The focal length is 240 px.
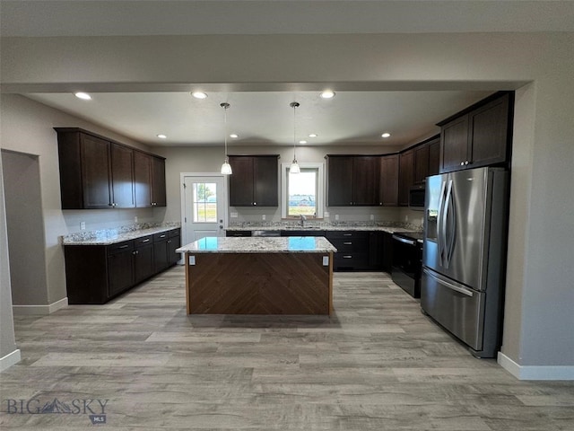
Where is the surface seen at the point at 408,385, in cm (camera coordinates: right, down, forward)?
(98, 137, 193)

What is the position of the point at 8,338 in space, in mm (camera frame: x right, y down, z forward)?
(-2514, 1113, 2158)

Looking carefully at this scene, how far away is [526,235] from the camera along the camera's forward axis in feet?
6.34

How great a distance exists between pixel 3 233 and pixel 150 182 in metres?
3.07

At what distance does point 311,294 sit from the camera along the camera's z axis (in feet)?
10.2

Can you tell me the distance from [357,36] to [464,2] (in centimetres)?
69

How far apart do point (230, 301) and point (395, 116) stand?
355 centimetres

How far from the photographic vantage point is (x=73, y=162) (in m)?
3.38

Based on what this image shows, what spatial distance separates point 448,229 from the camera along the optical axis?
2.52 meters

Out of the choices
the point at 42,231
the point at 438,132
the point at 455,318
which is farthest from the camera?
the point at 438,132

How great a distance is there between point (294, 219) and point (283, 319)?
9.39 feet

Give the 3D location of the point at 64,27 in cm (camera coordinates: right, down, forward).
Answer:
(-169, -142, 181)

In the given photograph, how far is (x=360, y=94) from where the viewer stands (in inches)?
111

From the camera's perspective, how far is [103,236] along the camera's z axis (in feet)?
13.3

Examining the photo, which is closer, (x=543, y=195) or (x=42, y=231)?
(x=543, y=195)

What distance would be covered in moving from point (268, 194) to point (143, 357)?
3732mm

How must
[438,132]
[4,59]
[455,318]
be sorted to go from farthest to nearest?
1. [438,132]
2. [455,318]
3. [4,59]

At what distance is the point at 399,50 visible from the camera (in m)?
1.90

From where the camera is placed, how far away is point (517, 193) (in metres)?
2.02

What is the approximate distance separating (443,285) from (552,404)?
110 cm

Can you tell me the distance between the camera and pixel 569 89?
6.19 feet

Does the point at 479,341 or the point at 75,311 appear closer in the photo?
the point at 479,341
